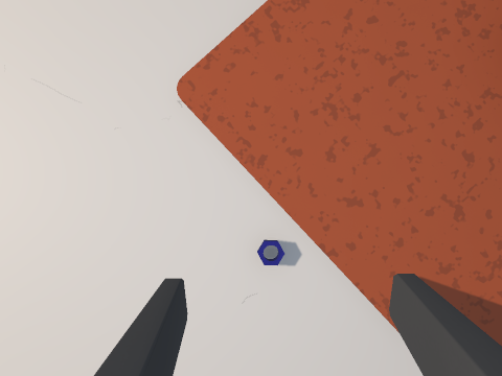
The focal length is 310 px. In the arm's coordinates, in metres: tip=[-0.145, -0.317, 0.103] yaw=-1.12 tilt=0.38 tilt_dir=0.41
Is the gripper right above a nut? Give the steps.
Nut: pixel (276, 258)
Where the gripper would land: (273, 261)
Offset right in the picture ≈ 0.002 m
Offset up in the picture ≈ 0.002 m
Picture right, in the arm's axes = (cos(yaw), sin(yaw)) = (cos(-1.12), sin(-1.12)) = (0.436, -0.900)
Picture up, in the arm's axes = (-sin(yaw), cos(yaw)) = (0.900, 0.436)
Move = offset right * picture right + offset up * picture up = 0.002 * (0.436, -0.900) + 0.002 * (0.900, 0.436) = (0.003, -0.001) m
Goal = tip + move = (-0.145, -0.317) + (0.003, -0.001) = (-0.142, -0.318) m
Length of the move = sqrt(0.003^2 + (-0.001)^2) = 0.003 m
Lined up (within 0.02 m)? 0.003 < 0.02, so yes
